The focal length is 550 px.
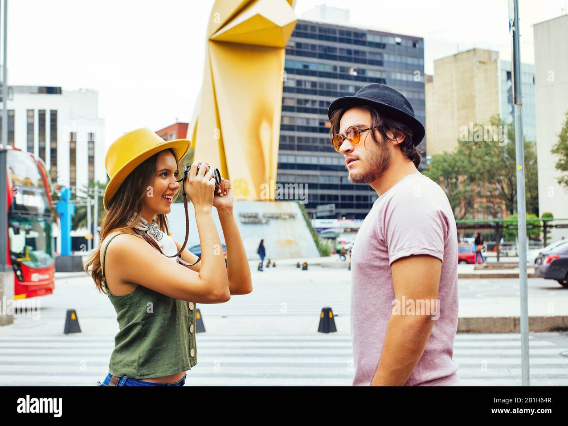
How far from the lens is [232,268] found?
98.2 inches

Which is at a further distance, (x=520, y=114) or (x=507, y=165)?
(x=507, y=165)

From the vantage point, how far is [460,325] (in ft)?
30.4

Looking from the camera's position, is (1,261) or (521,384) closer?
(521,384)

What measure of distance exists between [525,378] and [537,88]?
55133 millimetres

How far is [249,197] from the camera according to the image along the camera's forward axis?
33.1m

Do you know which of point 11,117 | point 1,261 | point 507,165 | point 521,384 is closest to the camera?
point 521,384

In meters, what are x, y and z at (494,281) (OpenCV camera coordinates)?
(7.45, 2.42, 19.56)

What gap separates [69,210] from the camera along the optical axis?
31.0 meters

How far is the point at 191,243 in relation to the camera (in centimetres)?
3111

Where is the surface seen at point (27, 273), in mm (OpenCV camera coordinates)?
(-6565, 1555, 14159)

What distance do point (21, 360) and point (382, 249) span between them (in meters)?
7.52

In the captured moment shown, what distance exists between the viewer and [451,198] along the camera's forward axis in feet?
201

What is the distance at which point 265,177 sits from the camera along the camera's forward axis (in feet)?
107

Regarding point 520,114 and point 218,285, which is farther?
point 520,114

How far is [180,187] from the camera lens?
239 cm

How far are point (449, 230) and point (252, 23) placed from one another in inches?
1123

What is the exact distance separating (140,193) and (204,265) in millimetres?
498

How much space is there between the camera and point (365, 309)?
6.38 feet

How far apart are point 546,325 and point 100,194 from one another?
54.9 m

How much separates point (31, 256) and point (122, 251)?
13.8 m

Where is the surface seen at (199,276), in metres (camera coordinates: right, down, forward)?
(-0.31, 0.23, 2.02)

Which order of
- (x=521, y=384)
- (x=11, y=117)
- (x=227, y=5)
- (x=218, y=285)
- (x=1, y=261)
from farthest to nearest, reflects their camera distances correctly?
1. (x=11, y=117)
2. (x=227, y=5)
3. (x=1, y=261)
4. (x=521, y=384)
5. (x=218, y=285)
